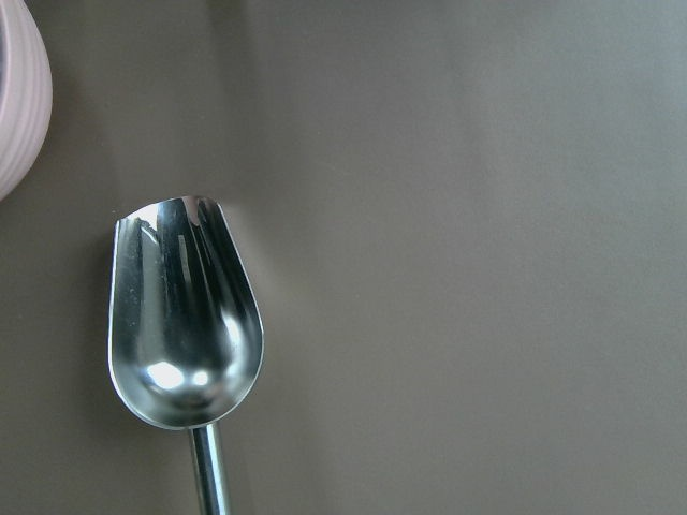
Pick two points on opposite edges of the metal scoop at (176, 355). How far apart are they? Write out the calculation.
True size: about 9.7 cm
Opposite edges: (107, 355), (262, 355)
Size in pixels = 262 - 107 = 155 px
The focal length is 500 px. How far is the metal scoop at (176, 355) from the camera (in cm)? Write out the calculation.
Depth = focal length * true size / size in pixels = 500 * 9.7 / 155 = 31.3 cm
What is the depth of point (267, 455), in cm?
34.3
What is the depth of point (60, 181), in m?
0.342
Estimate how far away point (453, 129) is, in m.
0.332
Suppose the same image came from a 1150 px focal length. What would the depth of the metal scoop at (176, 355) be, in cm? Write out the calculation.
Depth = focal length * true size / size in pixels = 1150 * 9.7 / 155 = 72.0 cm
